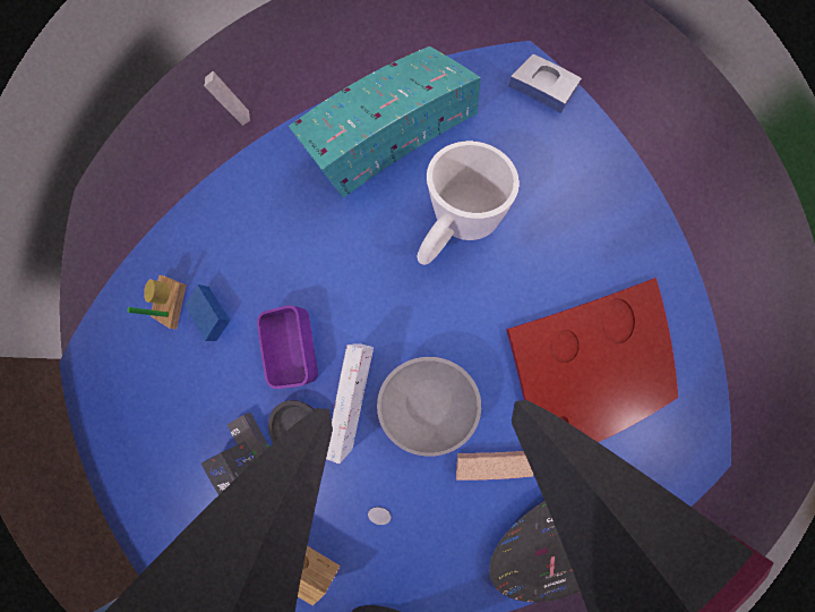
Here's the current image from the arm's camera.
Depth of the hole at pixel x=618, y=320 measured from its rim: 3 millimetres
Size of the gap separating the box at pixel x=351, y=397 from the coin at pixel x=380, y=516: 71 millimetres
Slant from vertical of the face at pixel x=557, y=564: 90 degrees
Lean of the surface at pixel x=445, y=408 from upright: 90 degrees
